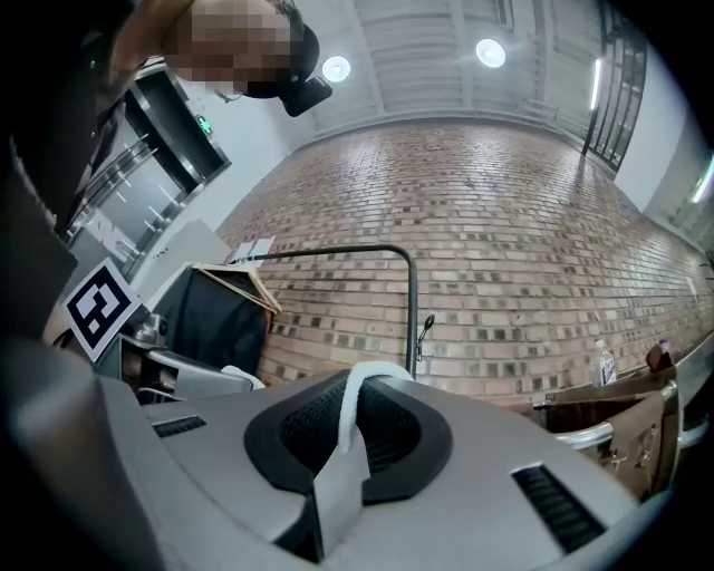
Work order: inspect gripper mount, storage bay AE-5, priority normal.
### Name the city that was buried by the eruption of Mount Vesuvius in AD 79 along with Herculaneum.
Pompeii was buried along with Herculaneum by the eruption of Mount Vesuvius in AD 79.

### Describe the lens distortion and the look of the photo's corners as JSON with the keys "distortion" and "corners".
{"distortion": "strong fisheye", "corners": "dark"}

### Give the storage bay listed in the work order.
The storage bay listed is AE-5.

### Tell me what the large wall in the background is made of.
The large wall in the background is made of bricks.

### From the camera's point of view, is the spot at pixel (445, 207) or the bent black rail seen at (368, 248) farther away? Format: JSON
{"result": "spot at pixel (445, 207)"}

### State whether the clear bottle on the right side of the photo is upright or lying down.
The clear bottle is standing upright.

